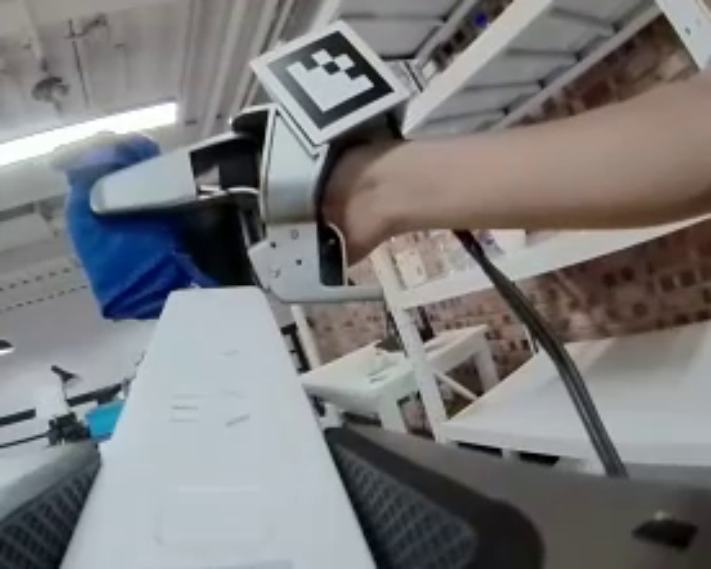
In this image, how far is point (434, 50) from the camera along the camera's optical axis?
1.461m

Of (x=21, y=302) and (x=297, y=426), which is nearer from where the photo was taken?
(x=297, y=426)

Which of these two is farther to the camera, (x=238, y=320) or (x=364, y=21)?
(x=364, y=21)

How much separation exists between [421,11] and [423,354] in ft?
3.665

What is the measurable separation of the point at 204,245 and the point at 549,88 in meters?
1.270

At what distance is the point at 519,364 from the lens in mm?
1821

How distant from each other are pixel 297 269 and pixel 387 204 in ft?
0.184

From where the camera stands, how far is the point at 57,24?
1344 millimetres

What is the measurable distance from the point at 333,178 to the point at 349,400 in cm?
142.9

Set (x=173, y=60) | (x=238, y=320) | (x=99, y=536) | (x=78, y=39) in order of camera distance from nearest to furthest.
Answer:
(x=99, y=536) → (x=238, y=320) → (x=78, y=39) → (x=173, y=60)

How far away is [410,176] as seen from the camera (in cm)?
20.0

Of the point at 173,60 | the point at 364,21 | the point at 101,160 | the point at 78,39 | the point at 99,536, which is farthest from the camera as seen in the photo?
the point at 173,60

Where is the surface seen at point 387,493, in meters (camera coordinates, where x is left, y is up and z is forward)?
(-0.009, -0.047, 0.087)

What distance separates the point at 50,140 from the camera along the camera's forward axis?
150.6 centimetres

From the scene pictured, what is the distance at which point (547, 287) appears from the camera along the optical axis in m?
1.605

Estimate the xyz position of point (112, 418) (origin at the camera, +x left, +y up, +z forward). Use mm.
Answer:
(1227, -761, 1741)

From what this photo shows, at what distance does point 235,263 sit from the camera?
0.225 metres

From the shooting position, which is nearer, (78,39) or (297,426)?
(297,426)

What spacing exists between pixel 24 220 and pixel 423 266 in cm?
321.4

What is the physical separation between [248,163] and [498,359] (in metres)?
1.919

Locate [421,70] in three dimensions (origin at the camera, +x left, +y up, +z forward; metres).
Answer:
(-0.310, 0.847, 1.523)

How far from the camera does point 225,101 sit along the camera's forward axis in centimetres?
270.8

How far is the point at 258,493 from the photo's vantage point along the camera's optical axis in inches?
3.36
